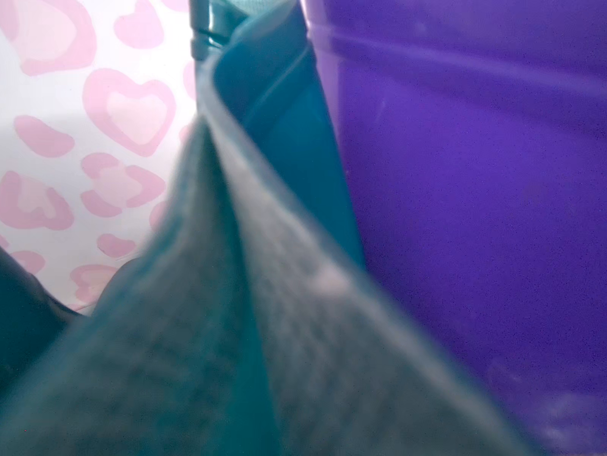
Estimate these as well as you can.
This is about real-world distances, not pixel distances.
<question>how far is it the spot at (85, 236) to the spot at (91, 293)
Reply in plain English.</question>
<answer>I'd say 83 mm.</answer>
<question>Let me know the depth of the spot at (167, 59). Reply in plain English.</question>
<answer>Close to 240 mm.</answer>
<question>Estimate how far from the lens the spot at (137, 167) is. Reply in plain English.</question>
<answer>Estimated at 277 mm.</answer>
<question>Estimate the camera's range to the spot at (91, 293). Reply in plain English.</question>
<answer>Close to 329 mm.</answer>
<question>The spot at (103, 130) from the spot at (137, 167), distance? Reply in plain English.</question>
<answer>Somewhere around 42 mm.</answer>
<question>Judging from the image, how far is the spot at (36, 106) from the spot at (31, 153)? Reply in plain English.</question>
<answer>It's about 41 mm.</answer>
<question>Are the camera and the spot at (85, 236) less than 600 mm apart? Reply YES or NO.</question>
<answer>YES</answer>
